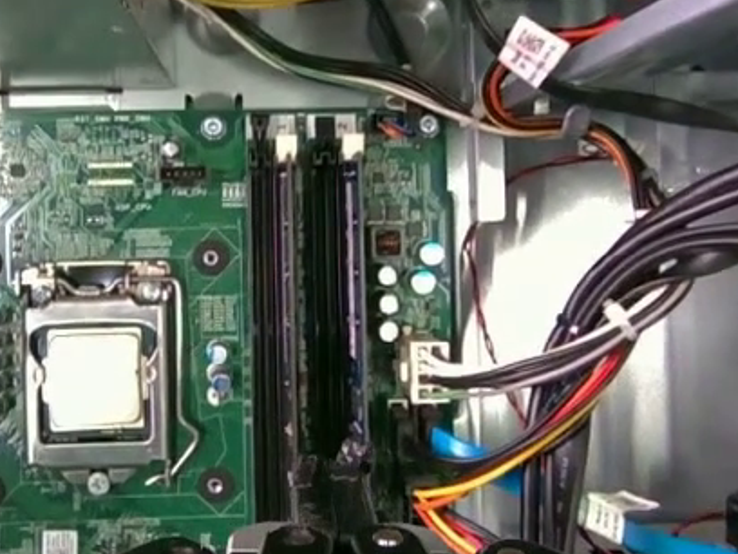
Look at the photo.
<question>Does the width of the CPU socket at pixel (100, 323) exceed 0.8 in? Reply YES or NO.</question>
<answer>YES</answer>
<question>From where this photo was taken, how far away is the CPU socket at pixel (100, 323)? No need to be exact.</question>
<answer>approximately 23 cm</answer>
